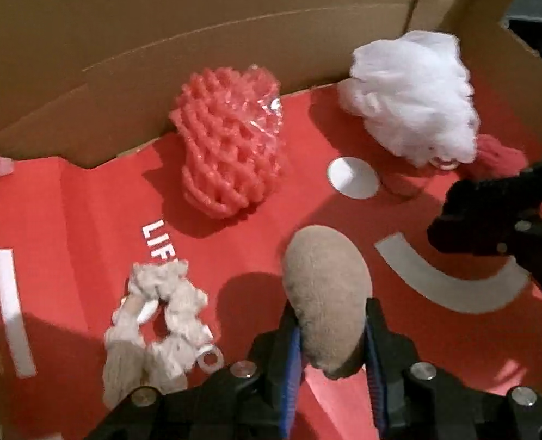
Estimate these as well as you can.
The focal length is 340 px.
I'd like the distance from the camera to the open cardboard box seen at (x=234, y=10). In mm, please. Format: JSON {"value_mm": 145}
How far off is the spot at (x=448, y=272) from the cream scrunchie seen at (x=158, y=325) (mm)? Format: JSON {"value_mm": 158}
What depth does the camera see the cream scrunchie seen at (x=158, y=325) at (mm)? Format: JSON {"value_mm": 149}
Depth comparison between the spot at (x=517, y=225) and the spot at (x=412, y=24): which is farther? Format: JSON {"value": "spot at (x=412, y=24)"}
Camera-to-spot at (x=337, y=216) range (mm)? Format: JSON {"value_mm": 181}
